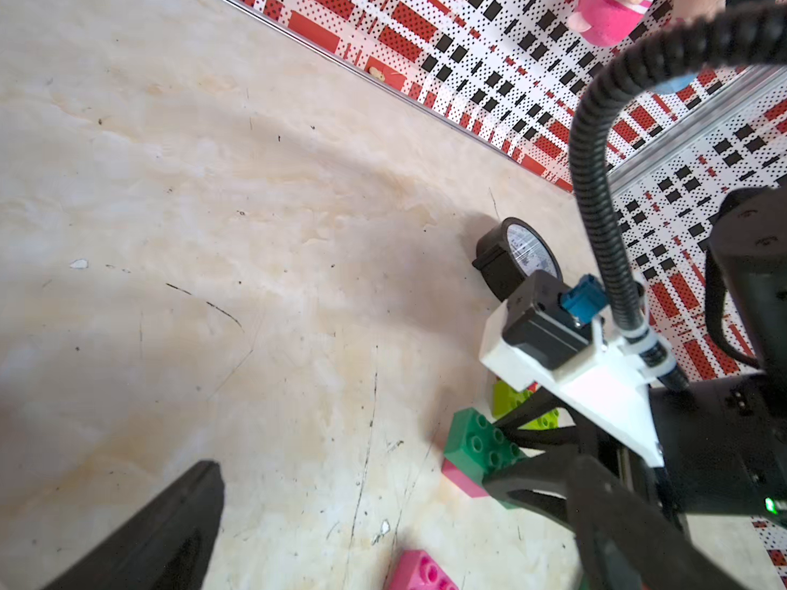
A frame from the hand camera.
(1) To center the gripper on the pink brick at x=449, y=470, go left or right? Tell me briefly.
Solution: The pink brick at x=449, y=470? right.
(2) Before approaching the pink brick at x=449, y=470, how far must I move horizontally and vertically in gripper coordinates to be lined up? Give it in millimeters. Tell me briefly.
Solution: The gripper should go 41 millimeters right and 145 millimeters down.
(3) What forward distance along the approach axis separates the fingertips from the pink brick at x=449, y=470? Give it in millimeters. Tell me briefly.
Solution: 108 millimeters more.
